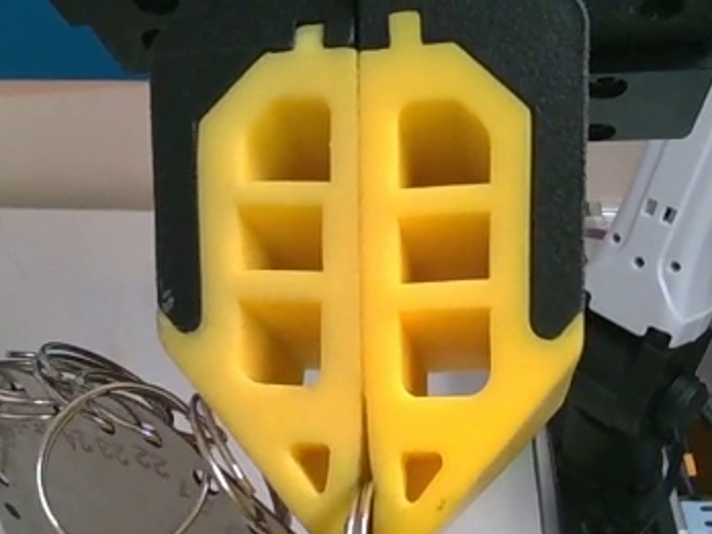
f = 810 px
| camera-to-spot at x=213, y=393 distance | 0.096 m |
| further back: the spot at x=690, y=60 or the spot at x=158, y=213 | the spot at x=690, y=60 |
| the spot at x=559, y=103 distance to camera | 0.089 m |
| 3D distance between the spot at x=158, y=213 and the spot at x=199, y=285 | 0.010 m |
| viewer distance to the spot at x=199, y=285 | 0.096 m |
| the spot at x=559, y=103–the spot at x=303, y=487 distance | 0.053 m |
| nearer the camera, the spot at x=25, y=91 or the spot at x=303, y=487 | the spot at x=303, y=487 |
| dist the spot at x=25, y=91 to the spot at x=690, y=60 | 0.744 m |
